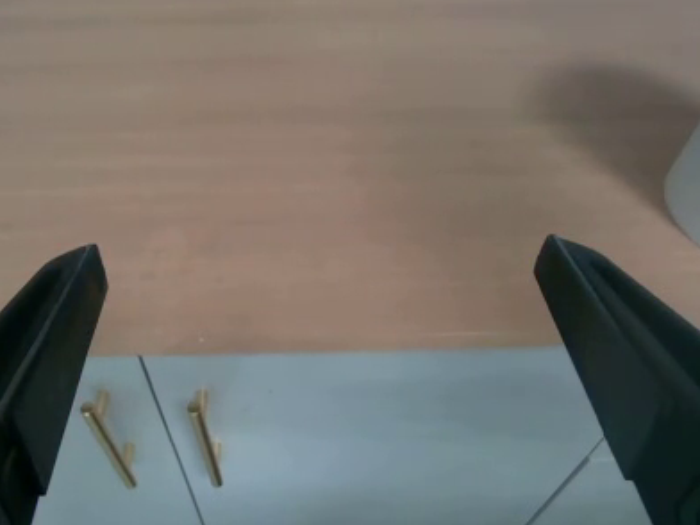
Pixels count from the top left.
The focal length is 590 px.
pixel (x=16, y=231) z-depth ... 40.5 centimeters.
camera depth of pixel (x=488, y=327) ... 37.9 centimeters.
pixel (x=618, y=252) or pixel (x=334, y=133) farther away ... Pixel (x=334, y=133).
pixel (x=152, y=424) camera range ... 43.4 centimeters.
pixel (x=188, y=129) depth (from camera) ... 49.5 centimeters.
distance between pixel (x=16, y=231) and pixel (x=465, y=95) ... 40.4 centimeters.
